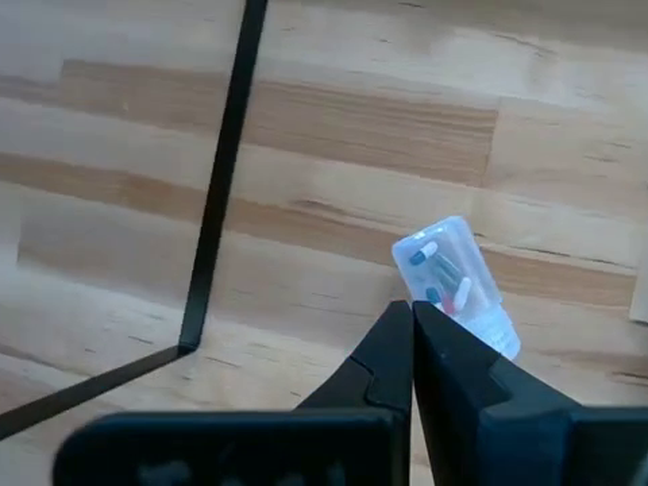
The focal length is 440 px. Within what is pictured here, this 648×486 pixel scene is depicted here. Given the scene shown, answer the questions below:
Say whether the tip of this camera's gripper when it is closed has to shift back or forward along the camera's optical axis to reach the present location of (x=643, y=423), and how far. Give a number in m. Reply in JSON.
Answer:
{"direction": "back", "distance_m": 0.075}

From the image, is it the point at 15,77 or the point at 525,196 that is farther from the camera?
the point at 15,77

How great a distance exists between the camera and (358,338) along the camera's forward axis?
213mm

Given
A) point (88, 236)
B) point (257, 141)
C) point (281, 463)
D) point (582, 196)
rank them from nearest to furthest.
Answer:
point (281, 463) → point (582, 196) → point (257, 141) → point (88, 236)

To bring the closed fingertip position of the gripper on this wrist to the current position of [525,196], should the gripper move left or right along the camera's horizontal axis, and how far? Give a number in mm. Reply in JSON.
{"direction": "right", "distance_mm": 71}

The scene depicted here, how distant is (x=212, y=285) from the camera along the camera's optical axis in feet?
0.76

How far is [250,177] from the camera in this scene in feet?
0.74

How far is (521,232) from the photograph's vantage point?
0.20m

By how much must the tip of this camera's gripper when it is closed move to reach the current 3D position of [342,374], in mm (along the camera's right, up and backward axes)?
(-20, -2, 39)

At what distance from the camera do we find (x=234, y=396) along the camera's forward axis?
226mm

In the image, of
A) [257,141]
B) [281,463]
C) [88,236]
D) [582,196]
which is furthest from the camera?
[88,236]

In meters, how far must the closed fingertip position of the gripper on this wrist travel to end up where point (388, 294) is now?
0.10

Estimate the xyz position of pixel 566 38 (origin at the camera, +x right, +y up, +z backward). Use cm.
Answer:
(11.2, 9.5, -18.9)

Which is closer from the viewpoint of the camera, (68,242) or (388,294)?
(388,294)

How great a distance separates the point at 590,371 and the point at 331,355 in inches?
4.77

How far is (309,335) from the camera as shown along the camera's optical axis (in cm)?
21.8

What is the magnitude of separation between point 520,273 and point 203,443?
18.8 cm

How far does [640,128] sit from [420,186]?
102mm

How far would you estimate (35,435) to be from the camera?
0.25 meters

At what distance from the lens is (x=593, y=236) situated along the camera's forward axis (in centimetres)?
18.6

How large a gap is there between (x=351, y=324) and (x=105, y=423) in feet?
0.59

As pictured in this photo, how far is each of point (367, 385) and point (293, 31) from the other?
20.6 cm

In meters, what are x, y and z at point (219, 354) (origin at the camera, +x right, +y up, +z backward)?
(-0.052, -0.056, -0.229)

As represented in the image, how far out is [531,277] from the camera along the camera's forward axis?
0.19m

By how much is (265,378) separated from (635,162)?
20.3 cm

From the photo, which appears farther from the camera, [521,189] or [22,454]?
[22,454]

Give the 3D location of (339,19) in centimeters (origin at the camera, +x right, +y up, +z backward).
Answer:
(0.8, 11.1, -21.8)
